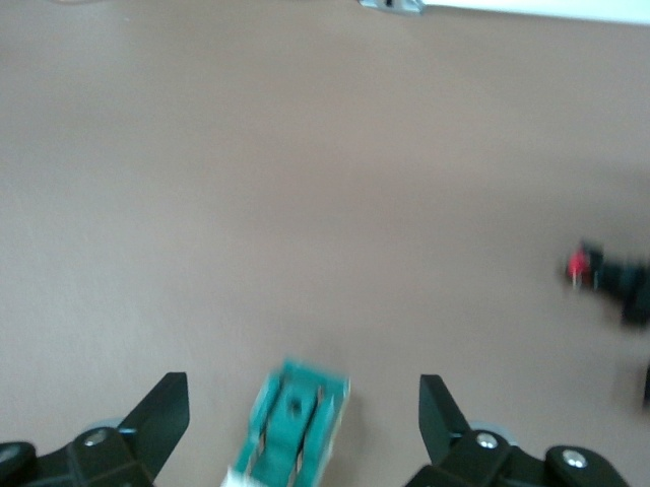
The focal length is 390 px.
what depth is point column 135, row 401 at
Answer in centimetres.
26.0
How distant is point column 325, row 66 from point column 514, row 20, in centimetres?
25.2
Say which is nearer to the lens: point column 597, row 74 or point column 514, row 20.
point column 597, row 74
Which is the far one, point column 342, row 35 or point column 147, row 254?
point column 342, row 35
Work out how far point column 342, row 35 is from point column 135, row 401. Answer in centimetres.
46.1
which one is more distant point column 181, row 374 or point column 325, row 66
point column 325, row 66
